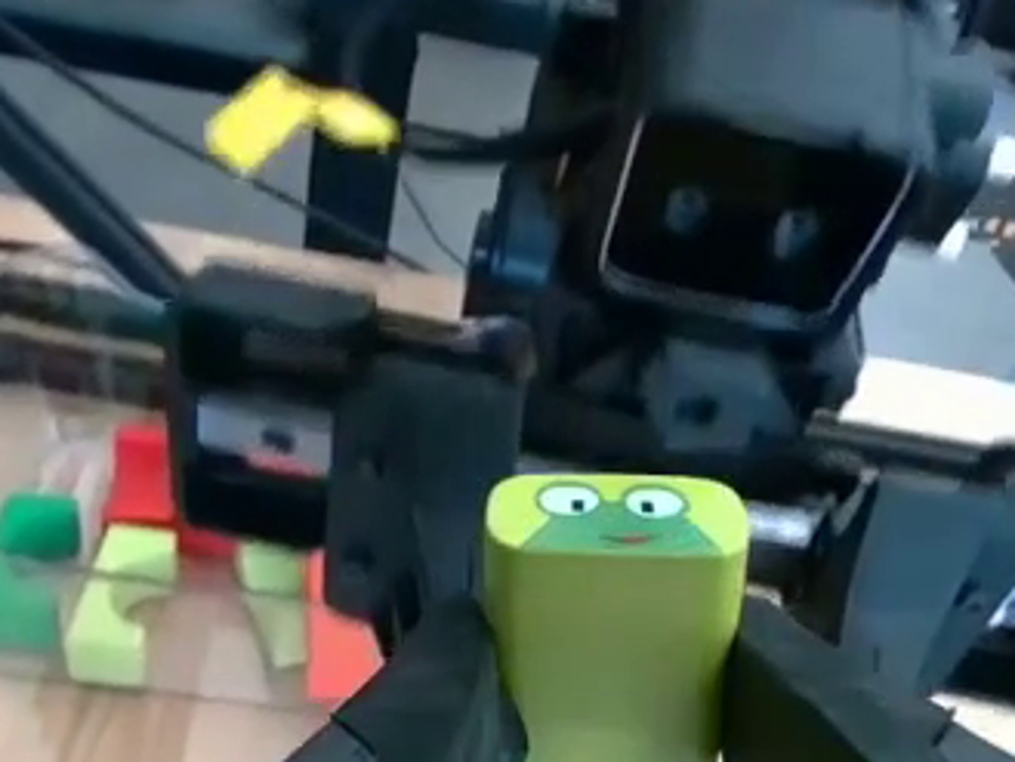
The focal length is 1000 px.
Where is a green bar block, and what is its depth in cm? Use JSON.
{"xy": [38, 525], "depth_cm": 42.9}
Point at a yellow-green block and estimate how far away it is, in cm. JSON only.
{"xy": [106, 646], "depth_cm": 39.8}
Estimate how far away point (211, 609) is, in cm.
44.8
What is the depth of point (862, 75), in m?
0.156
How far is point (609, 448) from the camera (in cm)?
18.6
